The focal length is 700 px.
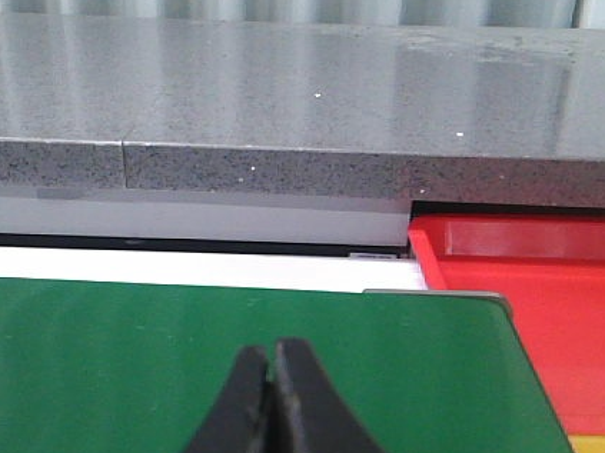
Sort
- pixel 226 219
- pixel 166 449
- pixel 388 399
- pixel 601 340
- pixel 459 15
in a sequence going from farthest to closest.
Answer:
pixel 459 15
pixel 226 219
pixel 601 340
pixel 388 399
pixel 166 449

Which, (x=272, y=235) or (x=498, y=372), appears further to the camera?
(x=272, y=235)

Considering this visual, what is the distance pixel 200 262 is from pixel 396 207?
6.32 inches

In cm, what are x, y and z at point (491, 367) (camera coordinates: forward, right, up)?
(33.1, 8.6, -6.5)

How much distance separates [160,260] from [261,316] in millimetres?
218

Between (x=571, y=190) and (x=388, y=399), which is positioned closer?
(x=388, y=399)

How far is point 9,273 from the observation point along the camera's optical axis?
0.53 m

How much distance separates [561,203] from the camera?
53.5 cm

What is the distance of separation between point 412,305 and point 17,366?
0.647 feet

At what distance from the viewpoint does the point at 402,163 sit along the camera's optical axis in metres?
0.53

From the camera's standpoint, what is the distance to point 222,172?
532 millimetres

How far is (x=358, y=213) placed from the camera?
1.842 feet

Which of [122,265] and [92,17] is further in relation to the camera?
[92,17]

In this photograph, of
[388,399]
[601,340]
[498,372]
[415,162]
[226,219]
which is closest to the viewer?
[388,399]

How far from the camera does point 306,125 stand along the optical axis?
0.57 metres

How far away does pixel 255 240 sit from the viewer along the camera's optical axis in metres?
0.58

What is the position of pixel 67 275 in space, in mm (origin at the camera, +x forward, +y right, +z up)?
(533, -179, -37)

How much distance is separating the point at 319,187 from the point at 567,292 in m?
0.20

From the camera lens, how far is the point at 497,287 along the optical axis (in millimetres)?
534

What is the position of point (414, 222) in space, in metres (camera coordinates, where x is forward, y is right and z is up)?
(0.557, 0.087, 0.004)

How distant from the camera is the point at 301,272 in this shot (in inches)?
21.68

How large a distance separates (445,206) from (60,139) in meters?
0.30

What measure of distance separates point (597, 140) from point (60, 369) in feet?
1.43
